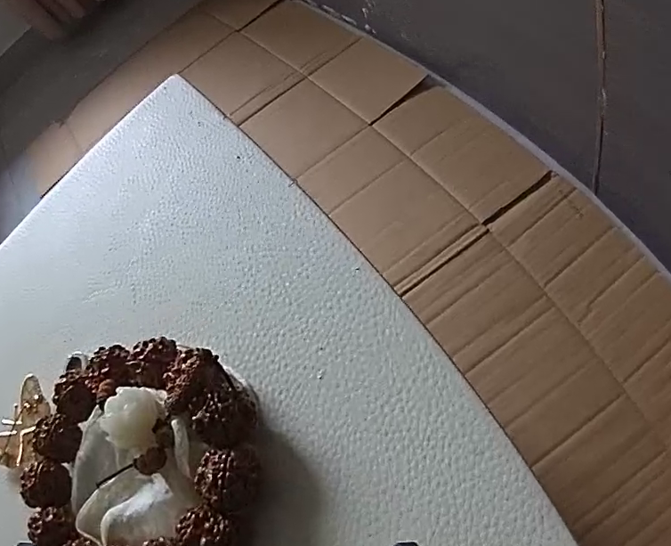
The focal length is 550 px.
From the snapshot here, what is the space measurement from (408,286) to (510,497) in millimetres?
538

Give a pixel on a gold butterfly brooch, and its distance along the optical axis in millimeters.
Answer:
(16,435), 181 millimeters

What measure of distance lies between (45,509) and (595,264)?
0.608m

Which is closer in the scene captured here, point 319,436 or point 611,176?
point 319,436

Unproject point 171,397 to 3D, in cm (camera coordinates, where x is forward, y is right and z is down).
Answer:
(14.4, -4.5, 3.4)

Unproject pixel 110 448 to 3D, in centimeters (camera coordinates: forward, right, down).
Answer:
(15.4, -6.9, 5.3)

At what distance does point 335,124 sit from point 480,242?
0.305 m

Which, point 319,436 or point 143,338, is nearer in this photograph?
point 319,436

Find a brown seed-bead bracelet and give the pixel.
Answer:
(144,468)

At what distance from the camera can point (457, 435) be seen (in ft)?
0.434

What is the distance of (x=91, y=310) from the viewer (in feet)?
0.662

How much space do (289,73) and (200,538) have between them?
906mm

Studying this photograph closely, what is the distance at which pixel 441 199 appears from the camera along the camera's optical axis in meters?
0.701

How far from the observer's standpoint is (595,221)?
62.0 cm

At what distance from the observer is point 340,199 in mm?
753

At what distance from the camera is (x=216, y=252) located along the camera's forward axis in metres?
0.190

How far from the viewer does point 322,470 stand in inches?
5.54

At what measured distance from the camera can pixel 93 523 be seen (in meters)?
0.147

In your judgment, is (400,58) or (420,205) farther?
(400,58)
